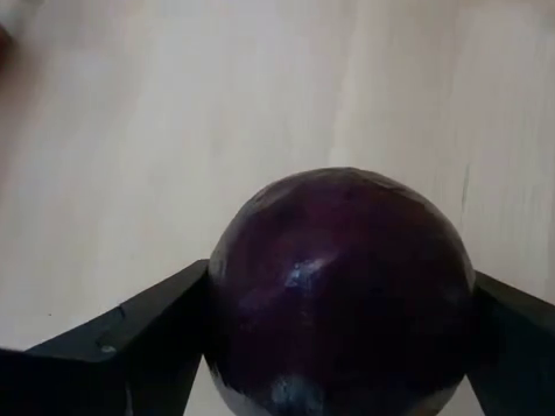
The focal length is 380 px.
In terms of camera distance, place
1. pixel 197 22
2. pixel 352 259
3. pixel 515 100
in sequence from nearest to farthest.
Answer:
pixel 352 259 → pixel 515 100 → pixel 197 22

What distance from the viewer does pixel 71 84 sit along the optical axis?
189 mm

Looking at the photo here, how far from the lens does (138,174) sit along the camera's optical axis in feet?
0.573

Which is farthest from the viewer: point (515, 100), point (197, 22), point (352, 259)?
point (197, 22)

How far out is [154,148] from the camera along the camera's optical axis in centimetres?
17.6

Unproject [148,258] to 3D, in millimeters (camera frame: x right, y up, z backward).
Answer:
(-55, -22, -166)

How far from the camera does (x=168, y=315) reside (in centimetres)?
7.6

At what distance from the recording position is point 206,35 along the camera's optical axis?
18.7 centimetres

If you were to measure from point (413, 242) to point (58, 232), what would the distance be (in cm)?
16.1

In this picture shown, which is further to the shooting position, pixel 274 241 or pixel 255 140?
pixel 255 140

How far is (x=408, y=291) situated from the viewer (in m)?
0.067

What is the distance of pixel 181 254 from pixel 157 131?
0.194 feet

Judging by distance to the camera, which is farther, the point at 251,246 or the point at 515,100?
the point at 515,100

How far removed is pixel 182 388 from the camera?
0.084m

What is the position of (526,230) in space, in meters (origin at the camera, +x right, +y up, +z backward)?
(0.104, -0.009, -0.150)

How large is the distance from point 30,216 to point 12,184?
1.9 centimetres

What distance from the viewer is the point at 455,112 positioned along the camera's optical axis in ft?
0.540

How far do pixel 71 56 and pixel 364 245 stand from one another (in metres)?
0.190

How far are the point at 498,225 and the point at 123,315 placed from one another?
0.478ft

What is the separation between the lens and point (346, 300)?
2.60 inches

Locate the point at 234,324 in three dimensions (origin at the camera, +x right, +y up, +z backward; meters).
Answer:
(-0.008, -0.023, -0.074)

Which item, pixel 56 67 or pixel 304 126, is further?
pixel 56 67

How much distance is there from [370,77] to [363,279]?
0.132 m
